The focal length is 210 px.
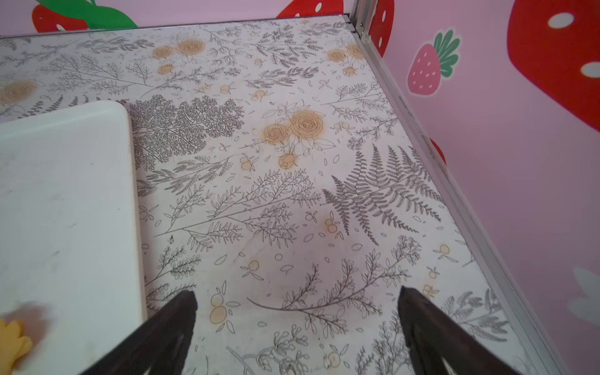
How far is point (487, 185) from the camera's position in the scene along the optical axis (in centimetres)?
23.6

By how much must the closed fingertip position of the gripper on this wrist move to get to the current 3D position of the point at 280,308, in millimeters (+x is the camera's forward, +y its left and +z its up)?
(76, 14, -45)

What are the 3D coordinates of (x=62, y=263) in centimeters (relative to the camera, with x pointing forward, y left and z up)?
(17.7, 19.7, -6.3)

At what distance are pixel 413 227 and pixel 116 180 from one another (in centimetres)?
30.4

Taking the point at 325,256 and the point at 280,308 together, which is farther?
the point at 325,256

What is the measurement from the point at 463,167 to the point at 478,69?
0.338ft

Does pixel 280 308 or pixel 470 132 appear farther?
pixel 470 132

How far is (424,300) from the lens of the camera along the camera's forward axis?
83 mm

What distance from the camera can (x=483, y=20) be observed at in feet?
0.747

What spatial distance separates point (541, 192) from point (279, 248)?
0.253 meters

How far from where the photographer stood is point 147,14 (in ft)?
1.131

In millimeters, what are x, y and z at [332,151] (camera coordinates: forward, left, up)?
(247, -42, 35)

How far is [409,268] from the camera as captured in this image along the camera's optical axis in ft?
0.627

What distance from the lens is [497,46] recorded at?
21.8 centimetres

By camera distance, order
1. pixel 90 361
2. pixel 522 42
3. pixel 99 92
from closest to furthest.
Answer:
pixel 90 361 → pixel 522 42 → pixel 99 92

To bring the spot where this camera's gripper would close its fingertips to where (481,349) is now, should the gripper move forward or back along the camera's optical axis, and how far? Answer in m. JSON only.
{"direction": "back", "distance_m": 0.033}

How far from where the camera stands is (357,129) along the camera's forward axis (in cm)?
26.5

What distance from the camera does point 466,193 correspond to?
24.4 centimetres

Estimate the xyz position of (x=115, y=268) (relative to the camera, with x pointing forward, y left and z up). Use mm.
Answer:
(177, 153, -67)

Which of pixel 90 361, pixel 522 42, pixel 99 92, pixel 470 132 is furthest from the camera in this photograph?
pixel 99 92

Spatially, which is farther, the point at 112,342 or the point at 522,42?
the point at 522,42

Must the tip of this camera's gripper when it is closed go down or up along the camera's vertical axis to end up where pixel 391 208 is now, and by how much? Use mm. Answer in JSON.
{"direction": "up", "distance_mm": 26}

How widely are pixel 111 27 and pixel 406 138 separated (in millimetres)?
492

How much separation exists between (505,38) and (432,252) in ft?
0.701

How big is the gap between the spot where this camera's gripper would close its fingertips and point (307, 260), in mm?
96

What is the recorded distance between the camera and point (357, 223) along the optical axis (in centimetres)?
20.8

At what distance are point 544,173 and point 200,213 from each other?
0.328 metres
